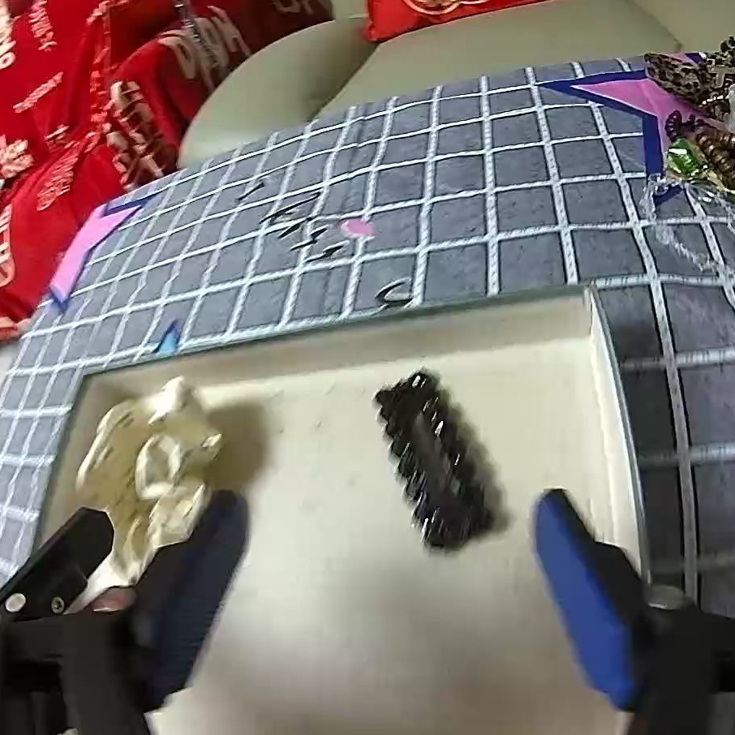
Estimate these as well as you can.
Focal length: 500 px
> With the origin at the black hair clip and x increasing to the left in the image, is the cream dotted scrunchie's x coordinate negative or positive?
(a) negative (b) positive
b
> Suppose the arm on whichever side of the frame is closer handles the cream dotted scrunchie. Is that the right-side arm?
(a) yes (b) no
b
